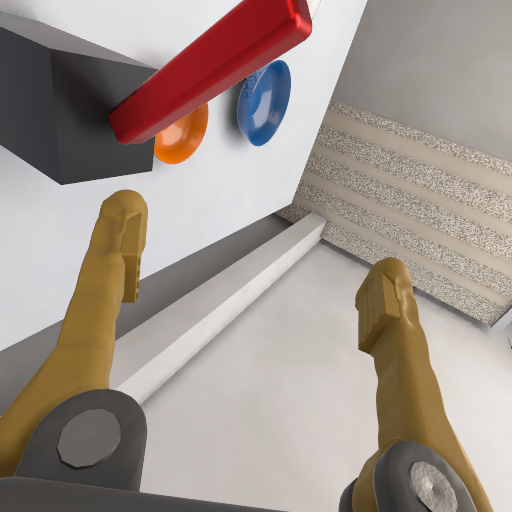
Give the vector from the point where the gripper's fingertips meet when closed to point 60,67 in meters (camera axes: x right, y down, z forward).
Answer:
(-0.128, -0.119, 0.054)

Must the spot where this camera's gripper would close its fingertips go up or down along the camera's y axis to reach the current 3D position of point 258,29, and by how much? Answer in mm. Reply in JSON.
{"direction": "up", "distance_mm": 110}

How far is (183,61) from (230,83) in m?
0.029

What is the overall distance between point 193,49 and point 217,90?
0.024 m

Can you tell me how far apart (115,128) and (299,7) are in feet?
0.499

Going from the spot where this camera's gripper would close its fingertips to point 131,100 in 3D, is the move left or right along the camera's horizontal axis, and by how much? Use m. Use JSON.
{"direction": "left", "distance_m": 0.088}

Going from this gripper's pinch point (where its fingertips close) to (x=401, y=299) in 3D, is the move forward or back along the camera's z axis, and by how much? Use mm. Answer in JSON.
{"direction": "back", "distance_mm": 22}

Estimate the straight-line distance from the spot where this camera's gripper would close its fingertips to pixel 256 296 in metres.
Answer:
1.110

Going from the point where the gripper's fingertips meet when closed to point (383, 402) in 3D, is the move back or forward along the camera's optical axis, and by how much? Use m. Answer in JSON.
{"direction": "back", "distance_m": 0.048}

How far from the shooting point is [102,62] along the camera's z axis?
0.209 m

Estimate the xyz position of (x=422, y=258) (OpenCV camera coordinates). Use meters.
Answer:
(0.871, 0.013, 1.542)

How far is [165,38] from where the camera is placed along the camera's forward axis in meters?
0.434

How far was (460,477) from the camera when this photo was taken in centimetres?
6.3

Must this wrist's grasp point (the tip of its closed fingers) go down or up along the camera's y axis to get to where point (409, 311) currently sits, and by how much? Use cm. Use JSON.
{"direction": "down", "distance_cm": 2.3}

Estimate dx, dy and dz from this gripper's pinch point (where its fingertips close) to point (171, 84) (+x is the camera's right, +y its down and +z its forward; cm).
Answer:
(-5.5, -10.4, 4.7)

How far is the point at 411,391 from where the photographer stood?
0.262 feet

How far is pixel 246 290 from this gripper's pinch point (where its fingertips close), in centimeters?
94.0

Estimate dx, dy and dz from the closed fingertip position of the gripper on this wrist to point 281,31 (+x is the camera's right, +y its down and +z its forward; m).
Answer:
(0.010, -0.106, 0.007)

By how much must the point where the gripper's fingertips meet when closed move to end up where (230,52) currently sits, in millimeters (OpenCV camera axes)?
(-16, -106, 21)

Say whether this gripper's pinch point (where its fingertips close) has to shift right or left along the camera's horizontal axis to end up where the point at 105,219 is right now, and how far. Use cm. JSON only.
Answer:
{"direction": "left", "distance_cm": 5.6}
